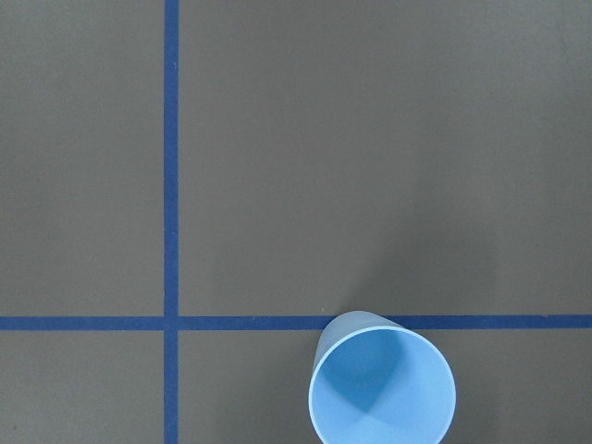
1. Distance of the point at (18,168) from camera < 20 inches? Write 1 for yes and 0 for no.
1
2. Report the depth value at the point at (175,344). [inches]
12.0 inches
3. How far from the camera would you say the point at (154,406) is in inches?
12.0 inches
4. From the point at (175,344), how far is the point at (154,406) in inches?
1.8 inches
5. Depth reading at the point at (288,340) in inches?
12.1 inches
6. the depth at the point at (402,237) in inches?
12.0 inches
